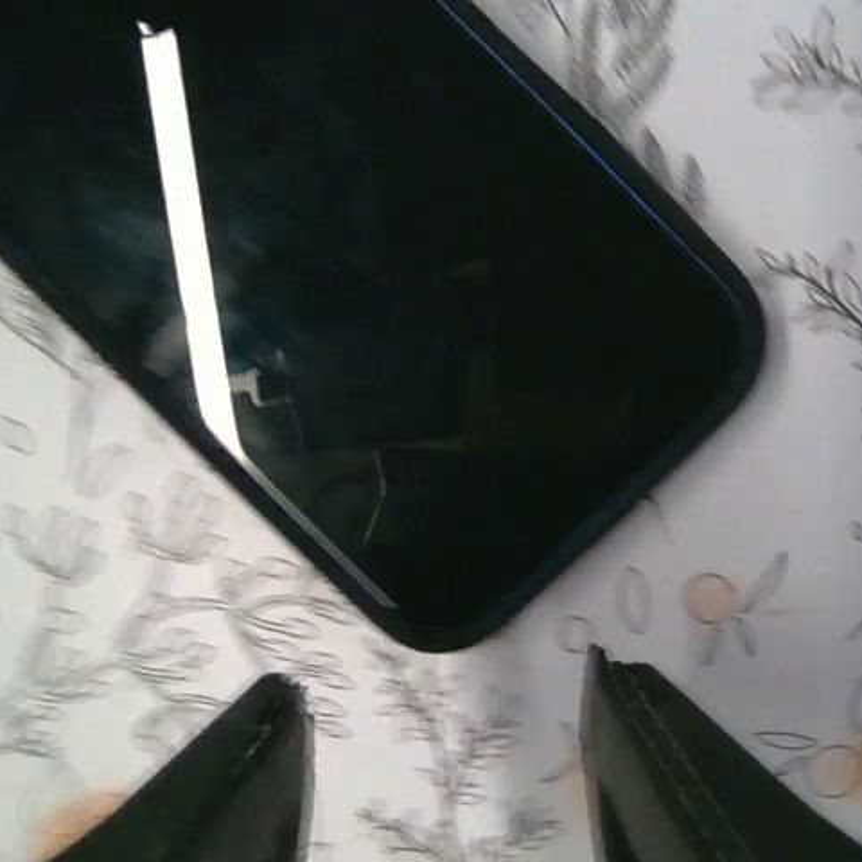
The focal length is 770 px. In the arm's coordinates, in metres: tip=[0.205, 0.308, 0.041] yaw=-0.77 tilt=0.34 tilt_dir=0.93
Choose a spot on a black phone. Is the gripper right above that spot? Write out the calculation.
Black phone: pixel (275, 306)
Spot straight below the gripper: (472, 633)
Offset right in the picture ~ -0.030 m
Offset up in the picture ~ 0.051 m
Picture right, in the arm's axes = (cos(yaw), sin(yaw)) = (cos(-0.77), sin(-0.77)) = (0.718, -0.696)
Picture up, in the arm's axes = (-sin(yaw), cos(yaw)) = (0.696, 0.718)
Move = offset right * picture right + offset up * picture up = -0.030 * (0.718, -0.696) + 0.051 * (0.696, 0.718) = (0.014, 0.057) m
New position = tip + move = (0.205, 0.308) + (0.014, 0.057) = (0.219, 0.365) m
Distance to move = sqrt(0.014**2 + 0.057**2) = 0.059 m
Lined up (within 0.02 m)? 0.059 >= 0.02, so no
